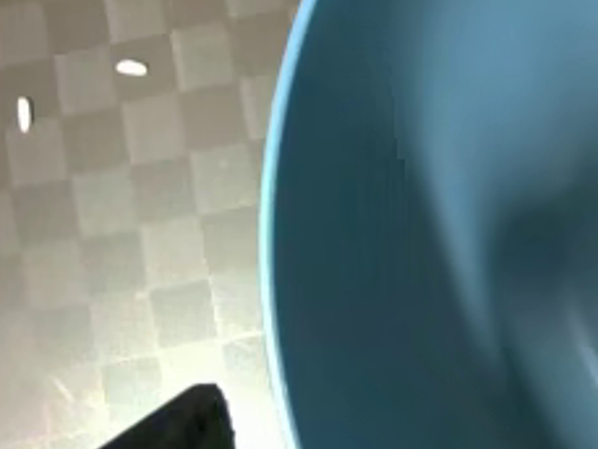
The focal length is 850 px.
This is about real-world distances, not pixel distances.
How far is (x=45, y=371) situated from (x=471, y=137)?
97 mm

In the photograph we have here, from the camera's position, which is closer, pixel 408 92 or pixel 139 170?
pixel 408 92

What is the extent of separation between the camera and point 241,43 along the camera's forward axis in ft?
0.573

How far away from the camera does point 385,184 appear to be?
14.2 cm

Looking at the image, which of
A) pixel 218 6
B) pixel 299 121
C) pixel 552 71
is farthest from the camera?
pixel 218 6

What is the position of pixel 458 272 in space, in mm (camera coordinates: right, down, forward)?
(30, 9, 158)

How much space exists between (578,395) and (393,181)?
56 millimetres

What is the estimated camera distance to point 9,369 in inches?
7.44

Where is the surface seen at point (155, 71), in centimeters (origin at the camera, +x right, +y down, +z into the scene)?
(-2.8, -3.1, 18.0)

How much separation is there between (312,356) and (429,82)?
51 millimetres

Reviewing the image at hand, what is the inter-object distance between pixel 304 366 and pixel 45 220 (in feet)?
0.269

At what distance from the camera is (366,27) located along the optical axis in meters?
0.128

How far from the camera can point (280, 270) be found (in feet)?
0.403

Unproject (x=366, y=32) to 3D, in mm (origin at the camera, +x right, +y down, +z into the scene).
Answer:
(10, -29, 128)

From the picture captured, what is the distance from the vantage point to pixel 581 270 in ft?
0.513

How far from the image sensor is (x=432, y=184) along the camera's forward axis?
153mm

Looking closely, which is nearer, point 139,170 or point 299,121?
point 299,121

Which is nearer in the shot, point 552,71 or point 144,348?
point 552,71

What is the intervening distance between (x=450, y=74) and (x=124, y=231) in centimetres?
7.5

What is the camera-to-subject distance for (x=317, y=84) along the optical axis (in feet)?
0.405

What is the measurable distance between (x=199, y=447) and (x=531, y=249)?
8.1 cm

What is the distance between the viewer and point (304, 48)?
118 millimetres

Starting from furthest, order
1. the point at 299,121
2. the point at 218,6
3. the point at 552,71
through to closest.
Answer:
the point at 218,6 > the point at 552,71 > the point at 299,121
